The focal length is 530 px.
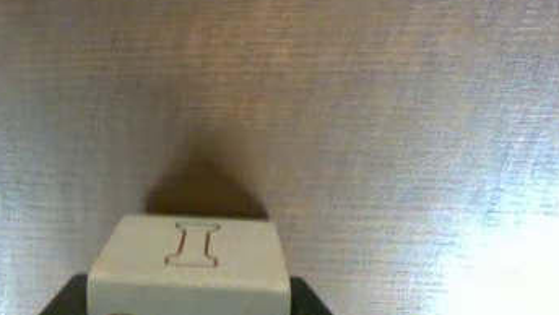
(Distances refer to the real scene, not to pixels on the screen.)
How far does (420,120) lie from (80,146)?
0.067m

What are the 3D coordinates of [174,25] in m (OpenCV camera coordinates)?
(-0.020, -0.025, 0.097)

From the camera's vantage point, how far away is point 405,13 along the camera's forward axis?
9.8cm

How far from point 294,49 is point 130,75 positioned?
0.032 m

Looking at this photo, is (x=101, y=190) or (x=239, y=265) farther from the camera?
(x=101, y=190)

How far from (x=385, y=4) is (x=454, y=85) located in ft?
0.064

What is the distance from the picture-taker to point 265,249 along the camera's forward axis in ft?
0.306

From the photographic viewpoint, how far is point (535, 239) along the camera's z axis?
0.113m

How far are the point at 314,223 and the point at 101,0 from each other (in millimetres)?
61

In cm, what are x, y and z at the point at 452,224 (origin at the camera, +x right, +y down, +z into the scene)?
(3.3, 1.3, 11.2)

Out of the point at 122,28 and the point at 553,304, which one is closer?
the point at 122,28

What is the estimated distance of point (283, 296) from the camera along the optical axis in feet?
0.263

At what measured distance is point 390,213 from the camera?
0.111 meters

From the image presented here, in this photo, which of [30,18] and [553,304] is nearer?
[30,18]

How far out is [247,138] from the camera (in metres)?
0.105

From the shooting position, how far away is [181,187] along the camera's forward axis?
0.108 metres

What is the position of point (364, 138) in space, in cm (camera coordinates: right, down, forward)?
(1.6, -0.4, 10.6)

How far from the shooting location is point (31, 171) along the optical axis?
107 millimetres

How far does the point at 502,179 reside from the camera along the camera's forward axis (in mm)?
109

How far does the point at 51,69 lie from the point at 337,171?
61 mm
